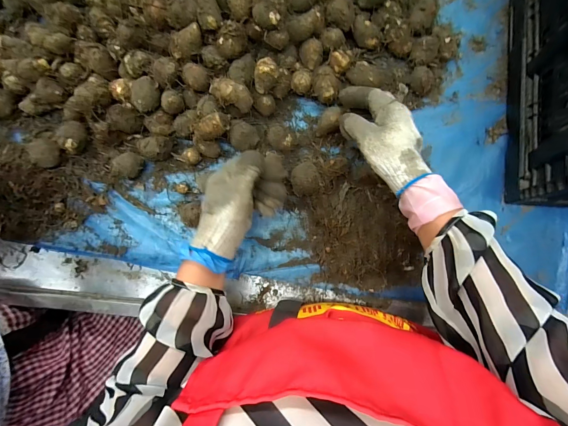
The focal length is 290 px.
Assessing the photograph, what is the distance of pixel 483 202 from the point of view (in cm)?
44.9

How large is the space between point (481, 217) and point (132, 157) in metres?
0.481

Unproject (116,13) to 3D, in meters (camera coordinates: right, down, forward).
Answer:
(-0.270, -0.324, 0.489)

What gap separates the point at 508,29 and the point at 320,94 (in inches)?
13.60

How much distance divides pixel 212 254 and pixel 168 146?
0.211 meters

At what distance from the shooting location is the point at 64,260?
490 millimetres

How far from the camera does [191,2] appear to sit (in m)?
0.423

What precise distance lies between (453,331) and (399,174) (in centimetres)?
18.4

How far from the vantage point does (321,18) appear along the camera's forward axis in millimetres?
457

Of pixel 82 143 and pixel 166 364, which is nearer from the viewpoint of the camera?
pixel 166 364

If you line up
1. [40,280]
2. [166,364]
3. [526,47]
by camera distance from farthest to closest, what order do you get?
[40,280], [526,47], [166,364]

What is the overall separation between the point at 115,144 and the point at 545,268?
70.8 cm

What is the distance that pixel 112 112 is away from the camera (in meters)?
0.458

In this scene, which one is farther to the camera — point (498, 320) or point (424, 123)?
point (424, 123)

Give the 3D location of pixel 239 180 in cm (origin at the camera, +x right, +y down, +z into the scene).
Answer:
(-5.2, -3.9, 35.4)

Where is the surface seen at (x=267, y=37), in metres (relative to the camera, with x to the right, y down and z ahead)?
(-0.023, -0.260, 0.432)

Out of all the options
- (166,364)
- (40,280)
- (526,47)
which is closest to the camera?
(166,364)

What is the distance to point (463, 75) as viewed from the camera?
0.472 metres

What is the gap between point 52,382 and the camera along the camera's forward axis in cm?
46.2

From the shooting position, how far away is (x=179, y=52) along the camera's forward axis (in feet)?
1.439

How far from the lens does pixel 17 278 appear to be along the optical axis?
490 millimetres

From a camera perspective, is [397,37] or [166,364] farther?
[397,37]

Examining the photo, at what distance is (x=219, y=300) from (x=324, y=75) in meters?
0.361
